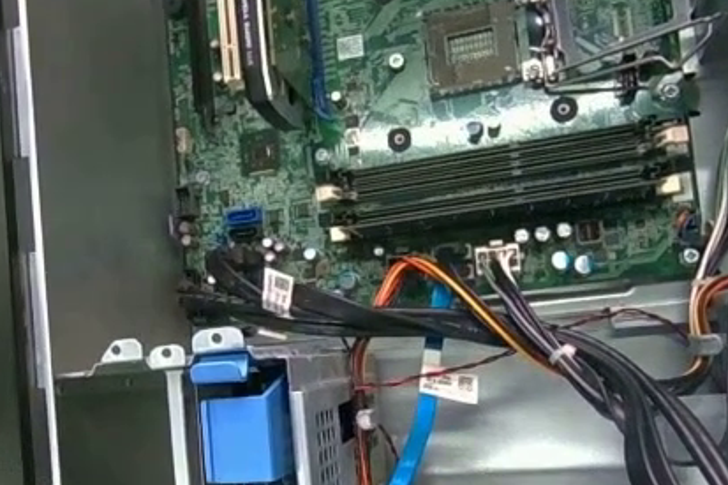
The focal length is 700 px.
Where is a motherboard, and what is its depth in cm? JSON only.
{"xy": [443, 76], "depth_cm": 33.4}
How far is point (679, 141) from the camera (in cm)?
28.5
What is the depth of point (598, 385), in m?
0.26
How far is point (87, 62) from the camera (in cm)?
28.5
